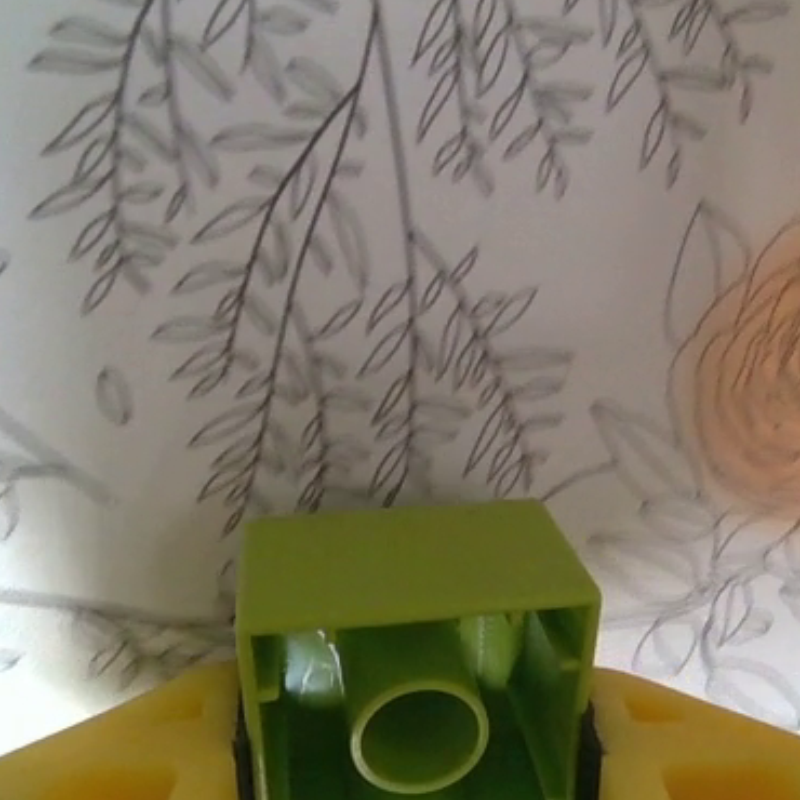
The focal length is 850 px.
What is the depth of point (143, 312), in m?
0.084
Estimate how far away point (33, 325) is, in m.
0.082
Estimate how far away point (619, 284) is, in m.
0.093
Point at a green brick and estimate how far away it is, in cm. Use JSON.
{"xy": [418, 638], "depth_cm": 7.8}
